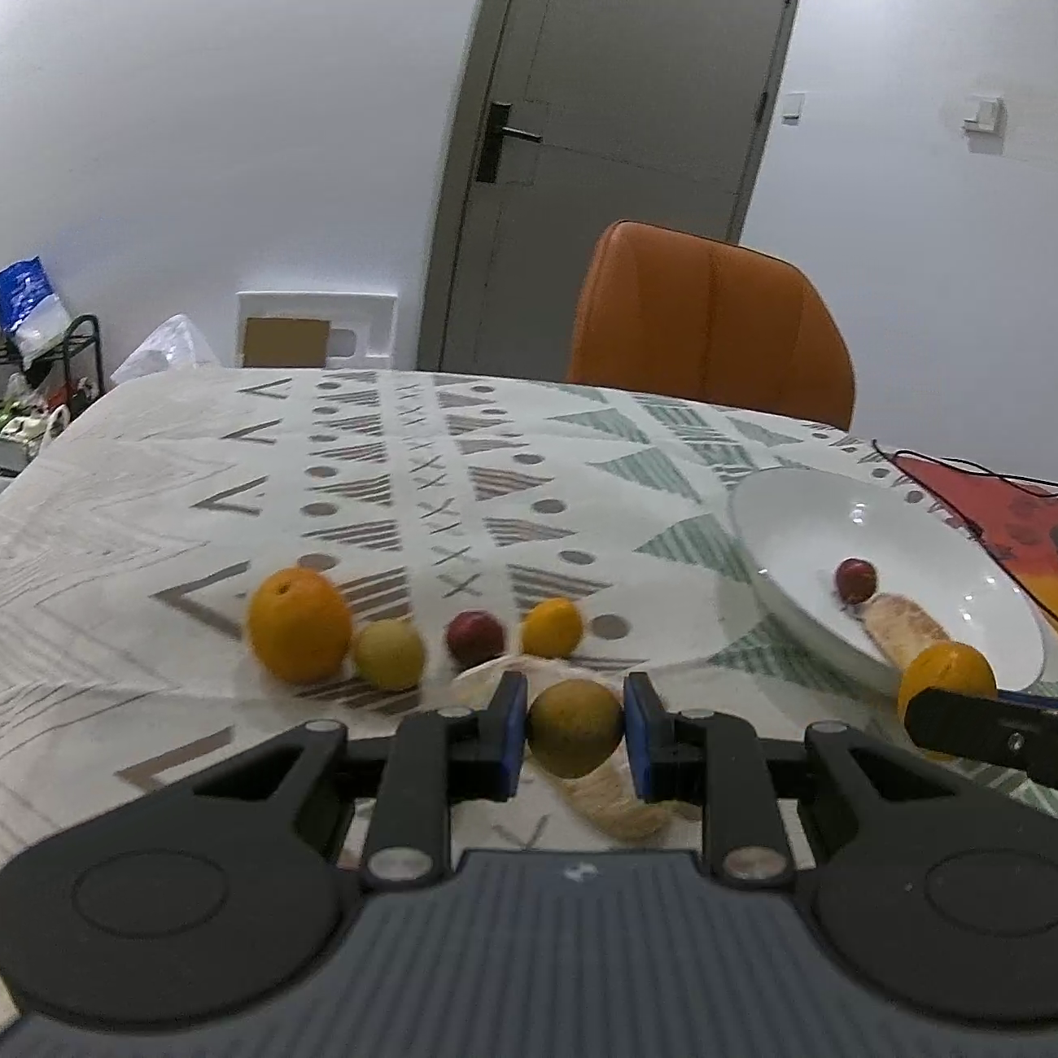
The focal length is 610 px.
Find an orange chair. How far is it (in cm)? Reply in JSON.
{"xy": [713, 316], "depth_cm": 81.8}
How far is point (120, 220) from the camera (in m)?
1.13
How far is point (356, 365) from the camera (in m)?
1.57
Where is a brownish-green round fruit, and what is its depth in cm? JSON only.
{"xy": [573, 725], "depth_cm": 12.6}
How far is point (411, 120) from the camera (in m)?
1.25
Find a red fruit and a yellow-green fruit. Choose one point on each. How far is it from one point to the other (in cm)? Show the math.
Red fruit: pixel (476, 636), depth ≈ 22.4 cm
Yellow-green fruit: pixel (391, 655), depth ≈ 20.7 cm
Gap in the image plane ≈ 2.9 cm
Depth gap = 22.4 − 20.7 = 1.7 cm
Straight-line distance = √(gap in the image plane² + depth gap²) = √(2.9² + 1.7²) = 3.4 cm
